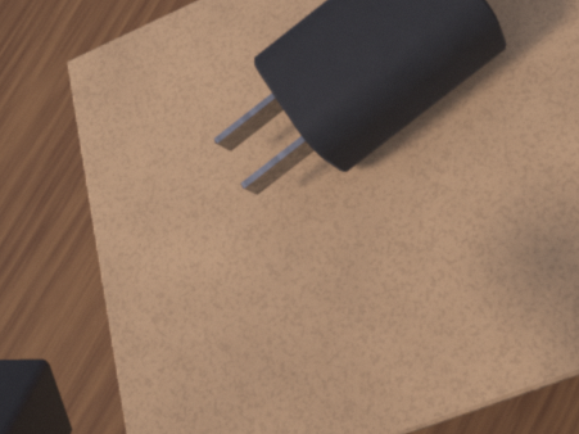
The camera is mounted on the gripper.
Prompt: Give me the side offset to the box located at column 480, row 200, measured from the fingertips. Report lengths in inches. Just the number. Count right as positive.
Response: +0.7

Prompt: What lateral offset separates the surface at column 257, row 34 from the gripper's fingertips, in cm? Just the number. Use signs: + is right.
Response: -3.6

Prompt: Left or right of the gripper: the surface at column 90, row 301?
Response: left

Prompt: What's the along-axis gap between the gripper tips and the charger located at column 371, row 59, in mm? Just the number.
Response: 70

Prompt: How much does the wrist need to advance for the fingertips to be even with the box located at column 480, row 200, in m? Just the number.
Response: 0.065

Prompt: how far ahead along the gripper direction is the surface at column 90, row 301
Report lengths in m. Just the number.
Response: 0.137

